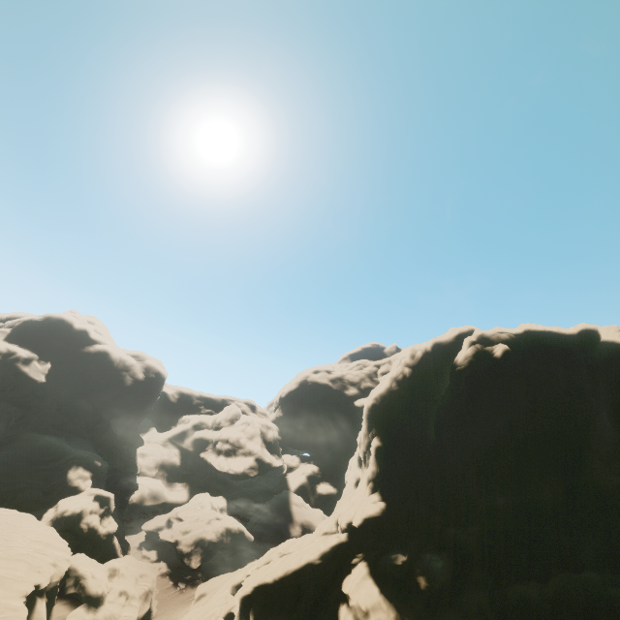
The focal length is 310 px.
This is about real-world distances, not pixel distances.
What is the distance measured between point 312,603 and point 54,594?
1123 inches

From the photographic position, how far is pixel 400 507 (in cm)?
2941

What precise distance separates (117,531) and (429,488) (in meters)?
47.7

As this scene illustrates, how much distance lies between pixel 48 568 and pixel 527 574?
45.7 meters

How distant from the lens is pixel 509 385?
28.0 metres

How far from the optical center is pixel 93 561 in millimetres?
39125

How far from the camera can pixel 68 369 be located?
64.3m

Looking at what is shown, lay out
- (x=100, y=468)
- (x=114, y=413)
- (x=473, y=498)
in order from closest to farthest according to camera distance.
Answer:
(x=473, y=498) < (x=100, y=468) < (x=114, y=413)

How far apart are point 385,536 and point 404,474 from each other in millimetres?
5616

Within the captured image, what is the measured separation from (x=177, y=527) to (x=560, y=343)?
2606 inches

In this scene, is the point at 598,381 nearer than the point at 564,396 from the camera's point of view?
No

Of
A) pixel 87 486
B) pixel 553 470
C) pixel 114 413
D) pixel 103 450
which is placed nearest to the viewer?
pixel 553 470

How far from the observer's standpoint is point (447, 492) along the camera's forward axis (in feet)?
99.1

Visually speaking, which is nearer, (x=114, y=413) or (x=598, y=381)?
(x=598, y=381)

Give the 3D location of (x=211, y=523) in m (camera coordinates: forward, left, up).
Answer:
(58.72, 18.62, -40.46)

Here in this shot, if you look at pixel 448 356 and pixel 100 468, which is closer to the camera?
pixel 448 356

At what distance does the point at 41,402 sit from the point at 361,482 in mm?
57936

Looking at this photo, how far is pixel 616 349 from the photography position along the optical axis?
103 feet

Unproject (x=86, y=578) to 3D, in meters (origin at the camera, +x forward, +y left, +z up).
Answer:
(35.97, 25.91, -31.19)

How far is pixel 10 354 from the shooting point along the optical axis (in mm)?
53844

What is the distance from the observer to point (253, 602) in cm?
2783

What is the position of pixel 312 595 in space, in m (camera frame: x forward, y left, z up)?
(25.75, -0.20, -23.70)

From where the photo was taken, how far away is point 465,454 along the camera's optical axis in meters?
29.6
